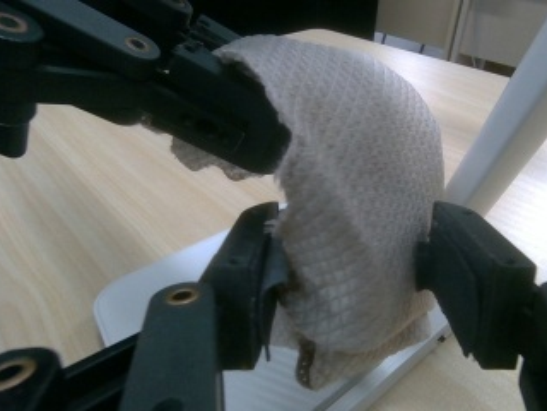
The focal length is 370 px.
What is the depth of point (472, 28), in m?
1.552
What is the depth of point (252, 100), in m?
0.092
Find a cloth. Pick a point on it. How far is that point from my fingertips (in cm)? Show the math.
Where the fingertips would meet: at (351, 227), depth: about 11.2 cm
Cloth: at (359, 175), depth: about 8.3 cm
Ahead = object depth - fingertip depth = 8.3 - 11.2 = -2.9 cm
Right of the fingertips: about -0.1 cm
Down from the fingertips: about -1.3 cm
Straight-line distance = sqrt(ahead^2 + right^2 + down^2) = sqrt((-2.9)^2 + (-0.1)^2 + (-1.3)^2) = 3.2 cm
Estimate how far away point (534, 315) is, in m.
0.066
